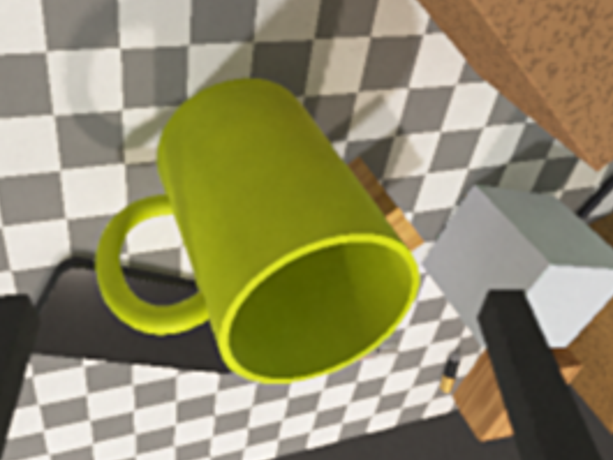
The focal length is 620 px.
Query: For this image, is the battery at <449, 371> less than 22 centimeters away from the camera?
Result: No.
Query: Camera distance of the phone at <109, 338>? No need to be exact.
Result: 34 centimeters.
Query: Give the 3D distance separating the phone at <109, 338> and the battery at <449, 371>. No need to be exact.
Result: 29 centimeters.
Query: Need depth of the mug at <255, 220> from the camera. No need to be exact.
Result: 21 centimeters.
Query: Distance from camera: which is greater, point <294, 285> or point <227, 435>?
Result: Point <227, 435>.
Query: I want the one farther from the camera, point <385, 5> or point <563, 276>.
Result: Point <563, 276>.
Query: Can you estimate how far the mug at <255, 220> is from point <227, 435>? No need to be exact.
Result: 31 centimeters.
